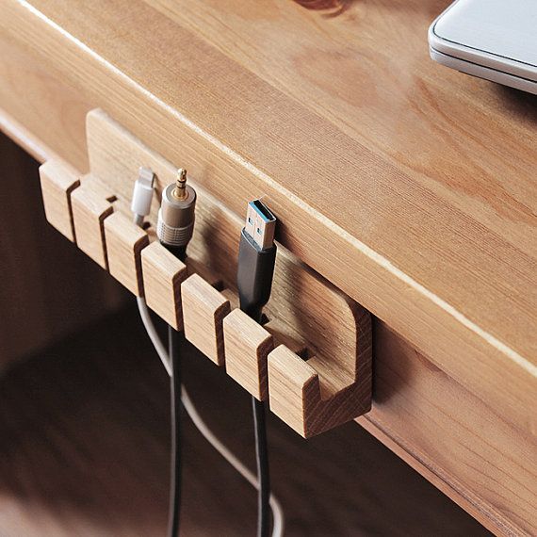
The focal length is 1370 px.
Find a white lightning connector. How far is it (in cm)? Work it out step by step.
Position in the image: (142, 194)
Edge pixels: (138, 225), (147, 168)
Apparent size = √((147 − 138)² + (225 − 168)²) = 58 px
Actual size ≈ 2.3 cm
Distance from the camera = focal length × actual size ÷ apparent size = 1370 × 2.3 ÷ 58 = 54.3 cm
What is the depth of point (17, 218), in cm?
80.2
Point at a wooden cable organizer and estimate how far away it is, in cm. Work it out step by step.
Position in the image: (203, 288)
Edge pixels: (48, 161), (367, 410)
Apparent size = √((367 − 48)² + (410 − 161)²) = 405 px
Actual size ≈ 15.3 cm
Distance from the camera = focal length × actual size ÷ apparent size = 1370 × 15.3 ÷ 405 = 51.8 cm
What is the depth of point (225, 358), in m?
0.520
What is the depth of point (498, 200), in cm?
47.2
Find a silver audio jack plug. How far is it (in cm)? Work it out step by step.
Position in the image: (177, 215)
Edge pixels: (174, 253), (181, 168)
Apparent size = √((181 − 174)² + (253 − 168)²) = 85 px
Actual size ≈ 3.2 cm
Distance from the camera = focal length × actual size ÷ apparent size = 1370 × 3.2 ÷ 85 = 51.6 cm
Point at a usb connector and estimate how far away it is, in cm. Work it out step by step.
Position in the image: (256, 259)
Edge pixels: (252, 317), (259, 201)
Apparent size = √((259 − 252)² + (317 − 201)²) = 116 px
Actual size ≈ 4.2 cm
Distance from the camera = focal length × actual size ÷ apparent size = 1370 × 4.2 ÷ 116 = 49.6 cm
